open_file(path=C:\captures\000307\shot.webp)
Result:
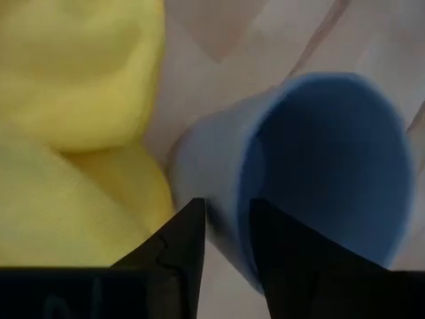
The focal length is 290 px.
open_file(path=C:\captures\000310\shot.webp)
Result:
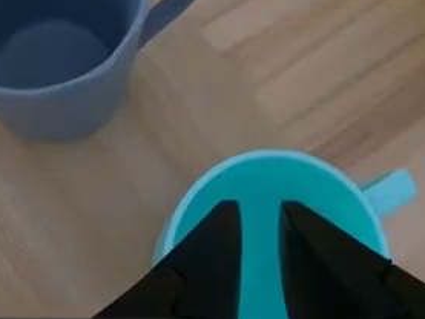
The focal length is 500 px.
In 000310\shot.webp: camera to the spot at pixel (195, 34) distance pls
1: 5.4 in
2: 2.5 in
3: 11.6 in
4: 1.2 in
3: 11.6 in
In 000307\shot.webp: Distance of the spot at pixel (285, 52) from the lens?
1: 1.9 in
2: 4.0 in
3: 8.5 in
3: 8.5 in
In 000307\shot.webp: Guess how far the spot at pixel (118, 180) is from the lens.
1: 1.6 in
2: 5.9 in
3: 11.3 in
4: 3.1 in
2: 5.9 in
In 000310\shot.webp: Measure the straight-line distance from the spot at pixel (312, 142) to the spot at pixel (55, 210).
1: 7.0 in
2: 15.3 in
1: 7.0 in
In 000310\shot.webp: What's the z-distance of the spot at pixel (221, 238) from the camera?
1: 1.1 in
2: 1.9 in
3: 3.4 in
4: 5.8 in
3: 3.4 in
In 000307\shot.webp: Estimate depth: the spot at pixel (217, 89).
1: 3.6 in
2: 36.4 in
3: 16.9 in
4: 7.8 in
4: 7.8 in
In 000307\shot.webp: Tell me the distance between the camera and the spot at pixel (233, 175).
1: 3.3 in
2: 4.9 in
1: 3.3 in
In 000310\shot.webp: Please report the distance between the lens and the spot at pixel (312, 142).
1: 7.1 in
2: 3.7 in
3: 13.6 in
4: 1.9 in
3: 13.6 in
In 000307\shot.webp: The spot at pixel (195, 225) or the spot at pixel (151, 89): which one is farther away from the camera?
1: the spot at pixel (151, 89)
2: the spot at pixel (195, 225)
1: the spot at pixel (151, 89)
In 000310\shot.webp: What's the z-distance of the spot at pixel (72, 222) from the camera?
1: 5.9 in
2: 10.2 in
2: 10.2 in
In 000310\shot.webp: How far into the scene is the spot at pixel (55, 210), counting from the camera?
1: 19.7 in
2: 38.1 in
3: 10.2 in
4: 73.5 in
3: 10.2 in
